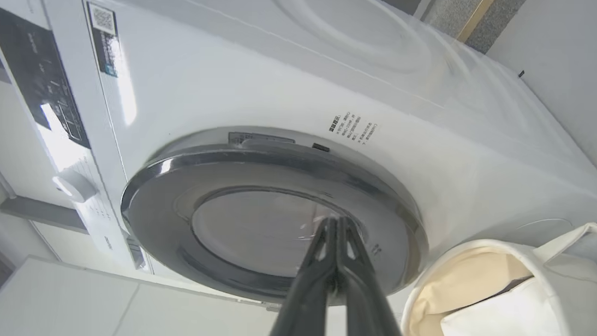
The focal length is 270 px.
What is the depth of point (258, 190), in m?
0.381
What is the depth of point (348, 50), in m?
0.317
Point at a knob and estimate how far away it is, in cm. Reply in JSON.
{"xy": [75, 187], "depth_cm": 40.6}
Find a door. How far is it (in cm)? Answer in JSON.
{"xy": [236, 170], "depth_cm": 30.7}
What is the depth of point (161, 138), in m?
0.325
